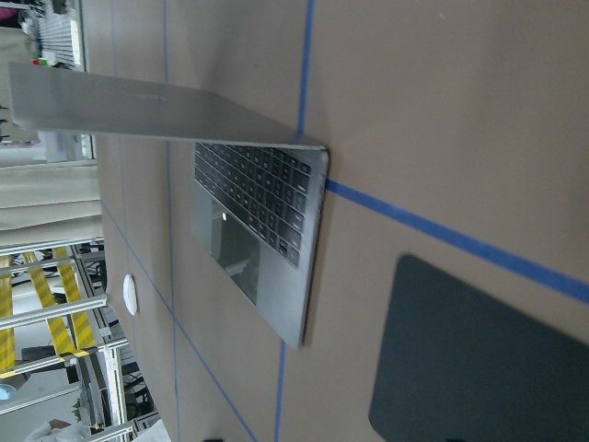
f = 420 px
The surface at (439,58) is at a depth of two hundred thirty-seven millimetres.
A string stretched from the surface at (516,52) to the surface at (197,377) would measure seven hundred fourteen millimetres.
The distance between the lens and the surface at (324,281) is three hundred eighty-seven millimetres.
By my estimate, the surface at (197,377) is seven hundred fifty-four millimetres from the camera.
The vector from the surface at (560,96) to the surface at (355,60) has a length of one hundred thirty millimetres.
Seen from the camera, the surface at (516,52) lies at a depth of two hundred five millimetres.
The camera is separated from the surface at (355,60) by two hundred eighty-four millimetres.
The surface at (173,316) lies at roughly seven hundred eighty millimetres from the camera.
